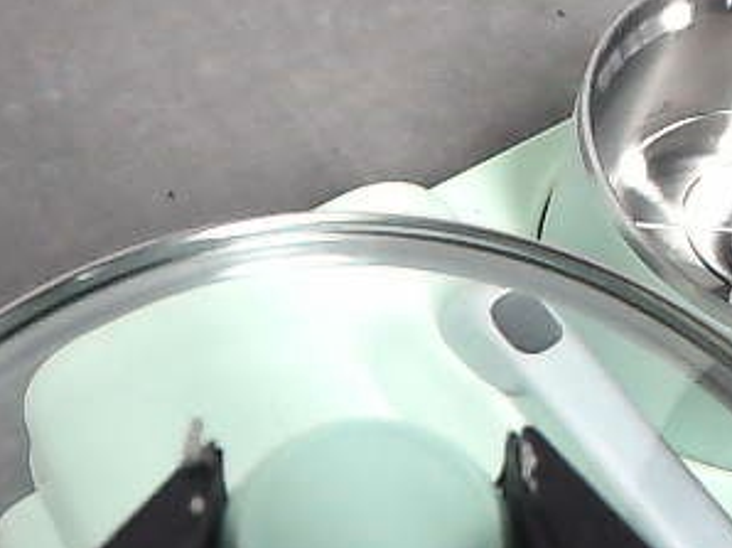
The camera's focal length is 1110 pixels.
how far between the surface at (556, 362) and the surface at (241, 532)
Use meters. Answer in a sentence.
Between the surface at (556, 362) and the surface at (241, 532), the distance is 0.235 metres.
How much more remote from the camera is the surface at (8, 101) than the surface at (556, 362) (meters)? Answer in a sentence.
The depth of the surface at (8, 101) minus the depth of the surface at (556, 362) comes out to 0.194 metres.
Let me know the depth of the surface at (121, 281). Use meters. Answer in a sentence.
Looking through the camera, the surface at (121, 281) is about 0.177 metres away.
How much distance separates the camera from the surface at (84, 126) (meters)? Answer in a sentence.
Seen from the camera, the surface at (84, 126) lies at a depth of 0.515 metres.
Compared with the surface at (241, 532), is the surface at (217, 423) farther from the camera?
yes
